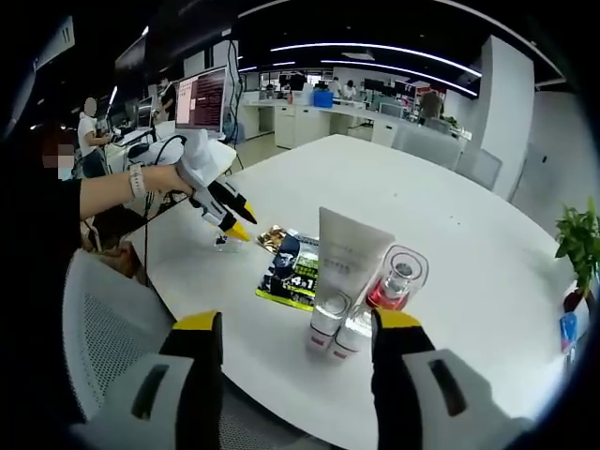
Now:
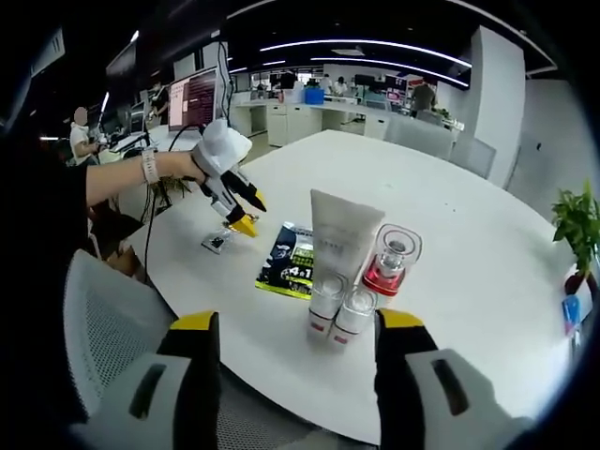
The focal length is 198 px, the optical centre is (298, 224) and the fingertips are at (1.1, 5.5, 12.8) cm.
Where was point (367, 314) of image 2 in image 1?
[367, 334]
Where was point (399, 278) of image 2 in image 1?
[403, 301]
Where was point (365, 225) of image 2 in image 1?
[372, 247]
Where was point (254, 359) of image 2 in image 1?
[253, 369]
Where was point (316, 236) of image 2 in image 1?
[322, 255]
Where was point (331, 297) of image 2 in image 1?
[333, 316]
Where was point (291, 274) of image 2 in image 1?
[293, 284]
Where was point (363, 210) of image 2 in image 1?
[371, 232]
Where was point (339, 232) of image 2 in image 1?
[346, 252]
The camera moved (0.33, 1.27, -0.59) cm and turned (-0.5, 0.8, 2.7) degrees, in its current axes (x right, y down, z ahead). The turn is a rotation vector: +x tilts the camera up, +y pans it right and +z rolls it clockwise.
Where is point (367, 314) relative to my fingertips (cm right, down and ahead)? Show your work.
In image 1: (367, 334)
Lens distortion: too large to triangulate
Depth by eye ≈ 14.9 cm
Right of the camera ≈ 5.9 cm
Down from the camera ≈ 7.7 cm
Offset = (right, down, depth) - fingertips = (5.9, 7.7, 14.9) - (1.1, 5.5, 12.8) = (4.8, 2.2, 2.1) cm
Would closing now pinch that exact spot? no
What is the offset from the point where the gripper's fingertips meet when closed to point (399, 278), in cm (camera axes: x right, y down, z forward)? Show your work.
In image 1: (403, 301)
Lens distortion: too large to triangulate
Depth by eye ≈ 15.0 cm
Right of the camera ≈ 8.8 cm
Down from the camera ≈ 4.7 cm
Offset = (right, down, depth) - fingertips = (8.8, 4.7, 15.0) - (1.1, 5.5, 12.8) = (7.7, -0.8, 2.2) cm
Would closing now pinch that exact spot? no
